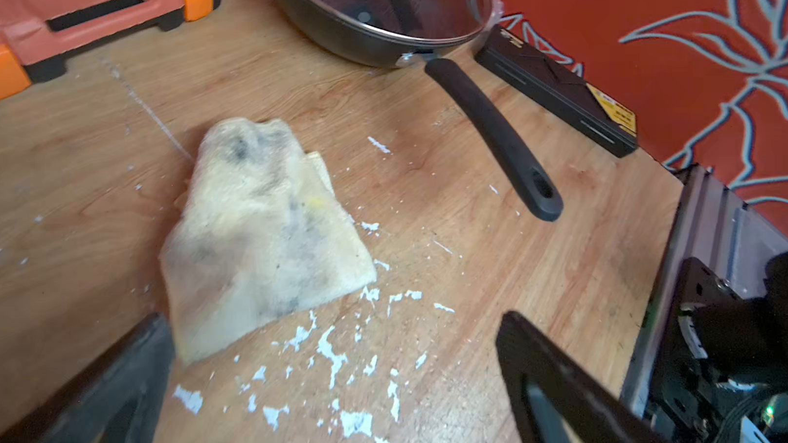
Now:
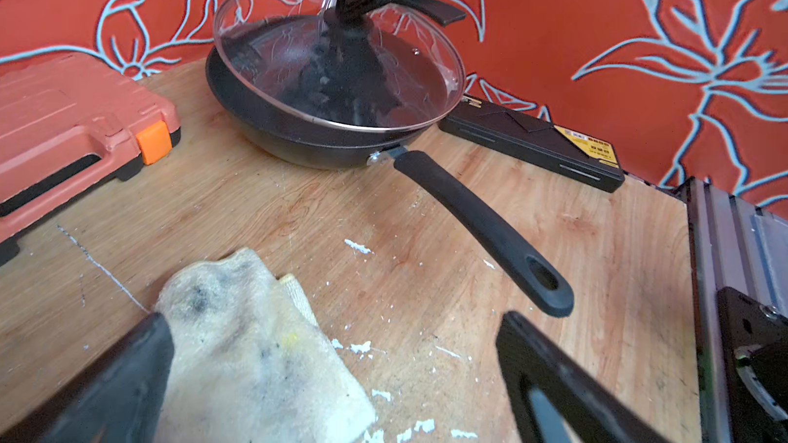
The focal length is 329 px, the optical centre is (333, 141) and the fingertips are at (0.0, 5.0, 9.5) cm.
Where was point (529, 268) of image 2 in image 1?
[532, 177]
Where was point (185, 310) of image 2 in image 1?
[228, 153]
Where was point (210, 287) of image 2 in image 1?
[249, 141]
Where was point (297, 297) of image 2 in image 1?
[322, 172]
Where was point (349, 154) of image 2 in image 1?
[383, 47]
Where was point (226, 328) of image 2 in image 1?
[262, 177]
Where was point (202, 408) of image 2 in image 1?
[240, 231]
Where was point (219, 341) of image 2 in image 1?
[256, 185]
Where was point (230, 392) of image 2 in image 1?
[264, 226]
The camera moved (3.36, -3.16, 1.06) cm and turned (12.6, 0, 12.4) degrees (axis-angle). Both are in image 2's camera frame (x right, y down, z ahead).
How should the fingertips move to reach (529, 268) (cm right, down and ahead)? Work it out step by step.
Match in image 1: (532, 177)
Lens distortion: small, but non-square pixels can throw off triangulation
Estimated depth ≈ 22.5 cm
Right of the camera ≈ 13.5 cm
Down from the camera ≈ 8.1 cm
From the fingertips = (right, down, depth) - fingertips = (13.5, 8.1, 22.5) - (0.0, 5.0, 9.5) = (13.5, 3.1, 13.0) cm
Would the fingertips close on that exact spot? no
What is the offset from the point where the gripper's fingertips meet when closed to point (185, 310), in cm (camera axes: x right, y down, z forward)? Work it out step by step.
Match in image 1: (228, 153)
Lens distortion: small, but non-square pixels can throw off triangulation
Estimated depth ≈ 22.9 cm
Right of the camera ≈ -10.4 cm
Down from the camera ≈ 11.1 cm
From the fingertips = (right, down, depth) - fingertips = (-10.4, 11.1, 22.9) - (0.0, 5.0, 9.5) = (-10.4, 6.1, 13.4) cm
Would the fingertips close on that exact spot? no
